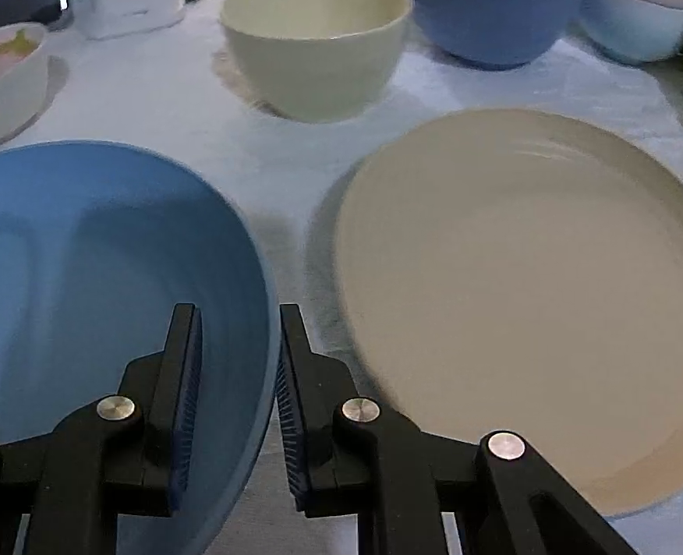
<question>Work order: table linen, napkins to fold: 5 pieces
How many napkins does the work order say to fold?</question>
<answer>5 pieces</answer>
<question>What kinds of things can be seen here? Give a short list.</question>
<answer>Plates, bowls, a cloth, a black gripper</answer>
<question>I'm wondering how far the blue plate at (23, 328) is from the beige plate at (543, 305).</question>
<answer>21.0 cm</answer>
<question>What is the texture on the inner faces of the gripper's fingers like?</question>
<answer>The inner faces have rows of fine ridges.</answer>
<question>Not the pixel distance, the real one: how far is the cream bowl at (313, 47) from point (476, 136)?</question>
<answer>9.3 cm</answer>
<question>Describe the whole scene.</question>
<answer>A black two-fingered gripper reaches over a table covered with a pale cloth, with one finger on each side of a blue dish's rim. A round beige plate lies to the right. Several bowls sit along the far side.</answer>
